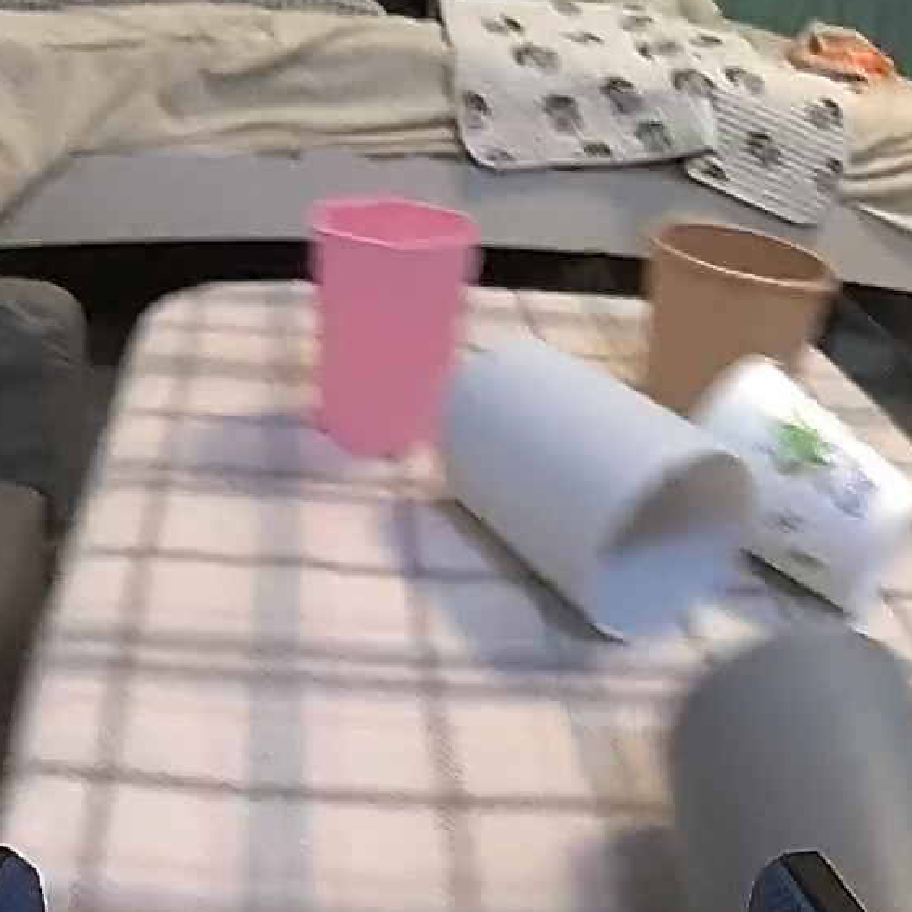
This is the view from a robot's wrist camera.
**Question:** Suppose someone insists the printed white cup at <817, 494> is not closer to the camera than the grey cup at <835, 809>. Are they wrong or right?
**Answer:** right

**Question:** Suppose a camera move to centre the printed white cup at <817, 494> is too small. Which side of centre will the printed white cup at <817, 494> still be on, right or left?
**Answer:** right

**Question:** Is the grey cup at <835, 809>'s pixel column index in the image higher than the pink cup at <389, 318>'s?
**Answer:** yes

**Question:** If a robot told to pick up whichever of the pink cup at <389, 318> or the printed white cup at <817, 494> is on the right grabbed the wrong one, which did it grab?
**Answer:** the pink cup

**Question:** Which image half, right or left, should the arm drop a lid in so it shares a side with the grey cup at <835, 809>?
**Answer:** right

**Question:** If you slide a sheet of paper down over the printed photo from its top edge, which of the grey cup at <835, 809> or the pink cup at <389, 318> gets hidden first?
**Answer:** the pink cup

